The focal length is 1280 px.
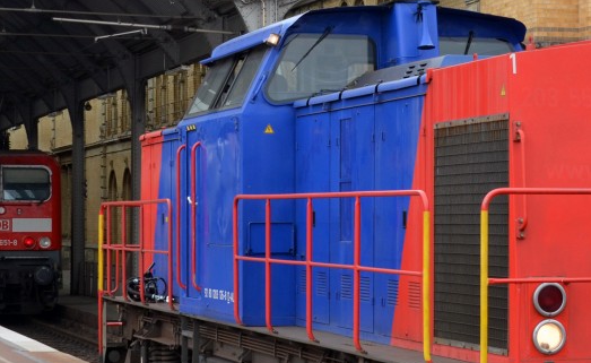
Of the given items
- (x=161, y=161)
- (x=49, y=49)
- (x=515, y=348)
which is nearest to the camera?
(x=515, y=348)

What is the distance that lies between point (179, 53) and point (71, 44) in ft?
19.5

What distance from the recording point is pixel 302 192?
33.1 ft

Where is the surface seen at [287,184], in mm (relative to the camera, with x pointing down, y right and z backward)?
(28, -61, -10095)

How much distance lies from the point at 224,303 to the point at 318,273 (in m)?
1.12

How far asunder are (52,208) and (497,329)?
20620 millimetres

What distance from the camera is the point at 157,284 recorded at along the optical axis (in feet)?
41.5

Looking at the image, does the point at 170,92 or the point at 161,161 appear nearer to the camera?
the point at 161,161

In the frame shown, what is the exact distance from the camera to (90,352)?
70.9ft

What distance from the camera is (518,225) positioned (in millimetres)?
7064

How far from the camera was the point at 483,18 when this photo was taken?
32.9ft

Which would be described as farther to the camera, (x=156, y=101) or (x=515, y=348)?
(x=156, y=101)

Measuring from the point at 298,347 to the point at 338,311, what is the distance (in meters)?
0.48

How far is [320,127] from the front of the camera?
9.70 meters

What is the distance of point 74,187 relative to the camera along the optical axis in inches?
1330

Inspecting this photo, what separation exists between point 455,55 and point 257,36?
1.89m

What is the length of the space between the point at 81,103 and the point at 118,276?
2102 cm

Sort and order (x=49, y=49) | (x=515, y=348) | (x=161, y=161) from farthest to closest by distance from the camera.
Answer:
(x=49, y=49)
(x=161, y=161)
(x=515, y=348)

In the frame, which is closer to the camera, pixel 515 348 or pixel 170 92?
pixel 515 348

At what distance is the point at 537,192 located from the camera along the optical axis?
21.7ft

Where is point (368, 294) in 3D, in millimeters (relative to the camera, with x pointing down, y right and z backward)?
(813, 529, -9165)

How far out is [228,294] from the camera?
10.5m

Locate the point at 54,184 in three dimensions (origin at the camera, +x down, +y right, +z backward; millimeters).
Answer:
(75, -5039, -26950)
